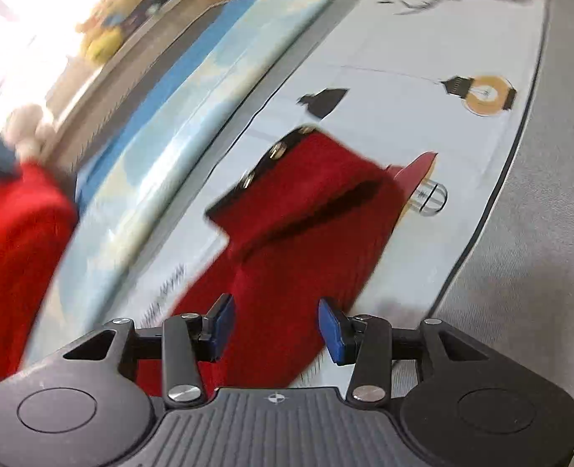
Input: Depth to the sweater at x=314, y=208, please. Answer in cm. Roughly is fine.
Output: Around 25 centimeters.
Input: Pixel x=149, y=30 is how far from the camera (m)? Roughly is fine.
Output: 0.86 meters from the camera.
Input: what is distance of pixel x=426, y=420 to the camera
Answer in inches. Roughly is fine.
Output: Depth: 2 inches.
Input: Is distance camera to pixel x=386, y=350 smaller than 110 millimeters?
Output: Yes.
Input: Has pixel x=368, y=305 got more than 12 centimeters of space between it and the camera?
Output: Yes.
